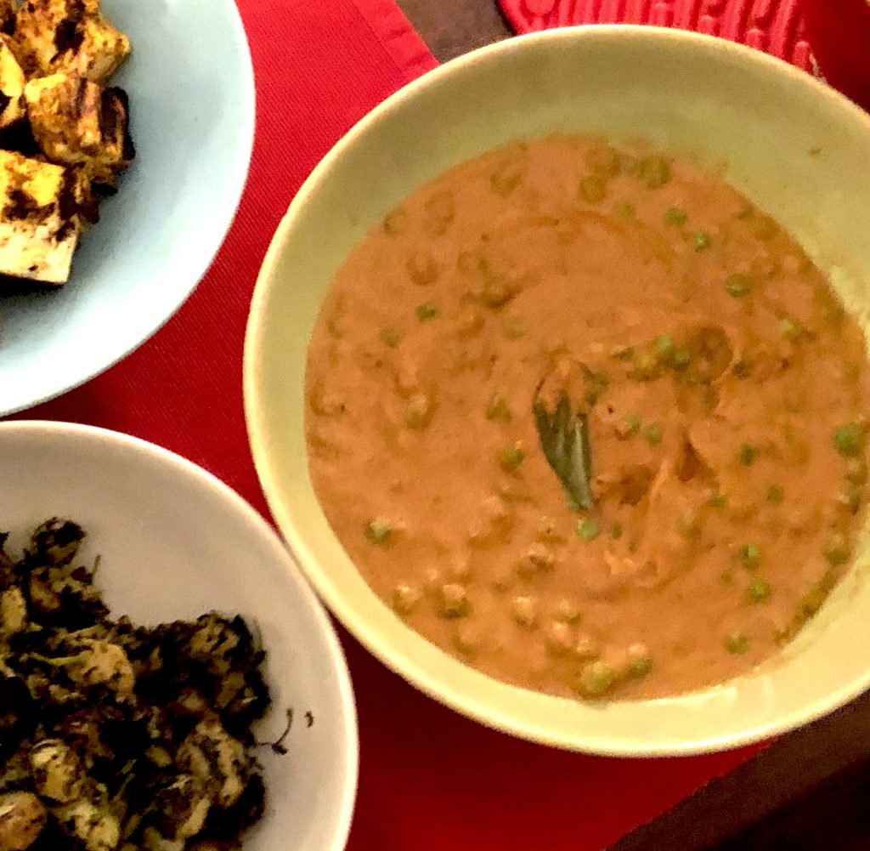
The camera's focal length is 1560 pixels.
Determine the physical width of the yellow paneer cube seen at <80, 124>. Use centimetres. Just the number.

3.0

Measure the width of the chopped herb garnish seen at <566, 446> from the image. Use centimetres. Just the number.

1.5

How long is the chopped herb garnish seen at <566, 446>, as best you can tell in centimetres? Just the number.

4.3

